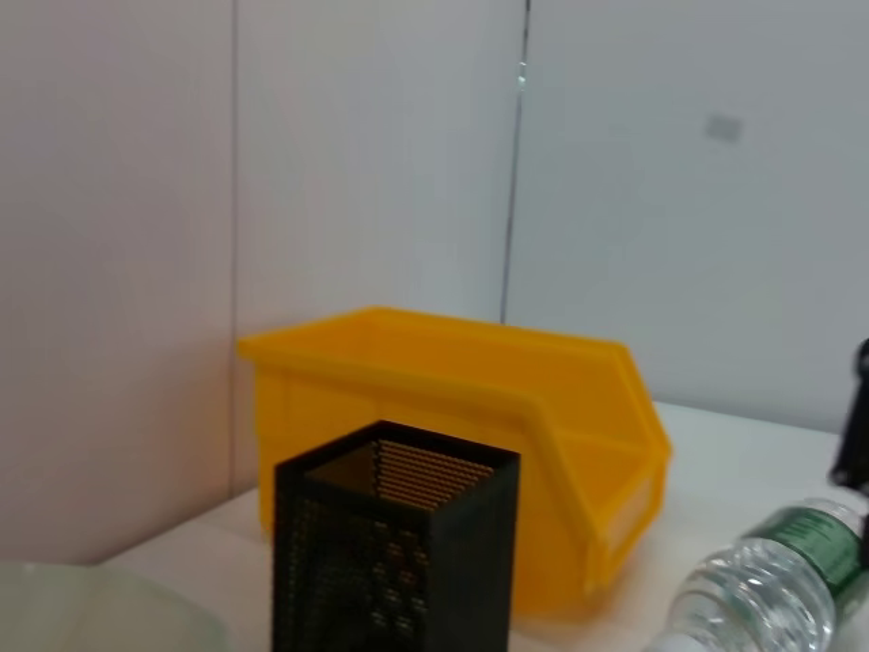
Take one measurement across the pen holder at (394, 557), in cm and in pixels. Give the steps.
True size ≈ 9.5 cm
Edges: (272, 536), (515, 536)
Size in pixels = 515 - 272 = 243 px
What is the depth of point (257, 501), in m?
0.539
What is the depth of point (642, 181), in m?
0.786
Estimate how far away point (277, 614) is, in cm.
31.9
